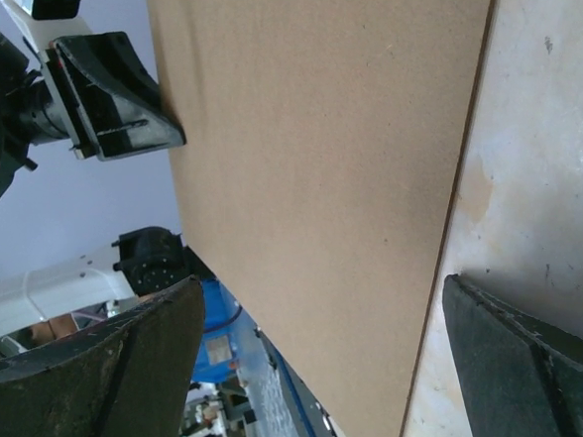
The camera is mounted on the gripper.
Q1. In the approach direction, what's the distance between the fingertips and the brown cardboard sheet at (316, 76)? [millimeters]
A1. ~92 mm

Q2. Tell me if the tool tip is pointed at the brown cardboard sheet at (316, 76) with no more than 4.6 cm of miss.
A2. Yes

